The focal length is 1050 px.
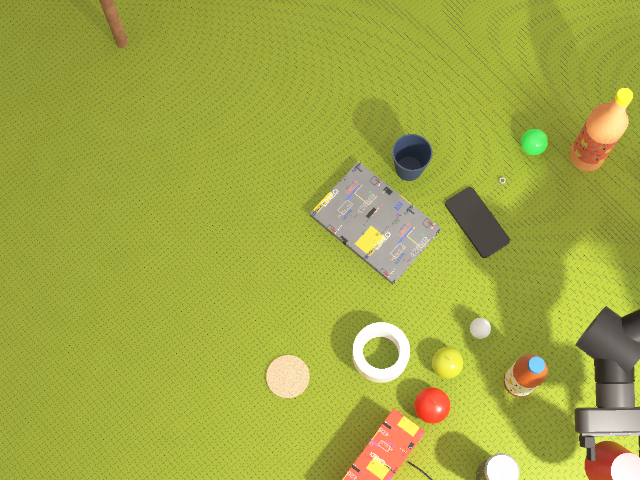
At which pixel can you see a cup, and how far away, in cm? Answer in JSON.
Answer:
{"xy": [411, 156], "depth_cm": 227.2}

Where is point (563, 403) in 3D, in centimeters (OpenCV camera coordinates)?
(49.1, 33.0, 211.6)

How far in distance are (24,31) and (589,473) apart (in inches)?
60.43

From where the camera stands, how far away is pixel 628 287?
2188 millimetres

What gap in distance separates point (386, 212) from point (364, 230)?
0.06 meters

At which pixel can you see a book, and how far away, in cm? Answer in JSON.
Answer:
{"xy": [375, 222], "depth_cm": 221.2}

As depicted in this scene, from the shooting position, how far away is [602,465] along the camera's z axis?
1.85m

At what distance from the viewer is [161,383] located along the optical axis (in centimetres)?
213.0

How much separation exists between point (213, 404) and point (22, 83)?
2.759 feet

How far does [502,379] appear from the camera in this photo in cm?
213.1

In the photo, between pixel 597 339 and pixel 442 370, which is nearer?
pixel 597 339

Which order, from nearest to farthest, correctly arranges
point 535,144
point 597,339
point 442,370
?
1. point 597,339
2. point 442,370
3. point 535,144

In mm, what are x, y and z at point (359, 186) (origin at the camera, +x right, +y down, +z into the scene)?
(84, -114, 2237)

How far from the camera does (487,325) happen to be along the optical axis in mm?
2125

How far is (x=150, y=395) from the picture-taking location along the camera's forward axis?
2.12 m

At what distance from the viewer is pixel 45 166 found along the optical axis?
2.27m

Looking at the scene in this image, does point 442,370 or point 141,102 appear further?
point 141,102

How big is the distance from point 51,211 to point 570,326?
111.9 cm

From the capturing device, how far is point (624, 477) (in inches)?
71.69
